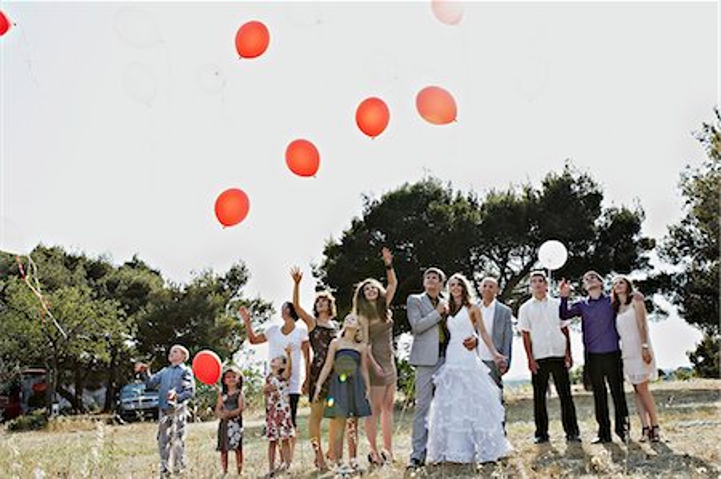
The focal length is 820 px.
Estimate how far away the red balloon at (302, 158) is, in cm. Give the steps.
Opposite edges: (302, 138), (302, 177)
True span ≈ 31.0 cm
Apparent span = 177 − 138 = 39 px
Depth = focal length × true span / apparent span = 820 × 31.0 / 39 = 651.8 cm
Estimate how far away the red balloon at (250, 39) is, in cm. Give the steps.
Opposite edges: (252, 20), (252, 59)
True span ≈ 30.0 cm
Apparent span = 59 − 20 = 39 px
Depth = focal length × true span / apparent span = 820 × 30.0 / 39 = 630.8 cm
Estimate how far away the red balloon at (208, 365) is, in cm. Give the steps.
Opposite edges: (206, 349), (206, 385)
True span ≈ 29.9 cm
Apparent span = 385 − 349 = 36 px
Depth = focal length × true span / apparent span = 820 × 29.9 / 36 = 681.1 cm
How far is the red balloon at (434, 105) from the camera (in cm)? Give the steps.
Opposite edges: (415, 106), (457, 106)
True span ≈ 31.8 cm
Apparent span = 457 − 415 = 42 px
Depth = focal length × true span / apparent span = 820 × 31.8 / 42 = 620.9 cm
